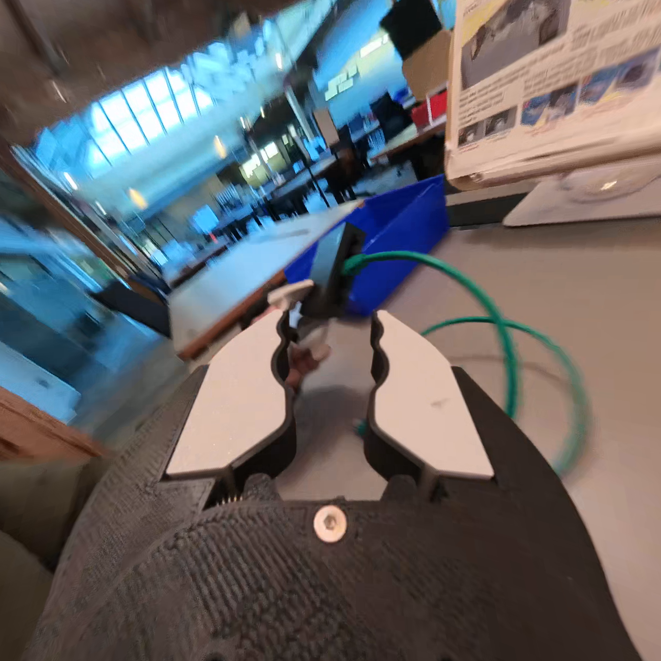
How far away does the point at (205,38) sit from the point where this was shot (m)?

That's 4.220 meters.

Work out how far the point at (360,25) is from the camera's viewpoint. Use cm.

About 468.1 centimeters from the camera.

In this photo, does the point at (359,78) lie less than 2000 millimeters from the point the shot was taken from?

no

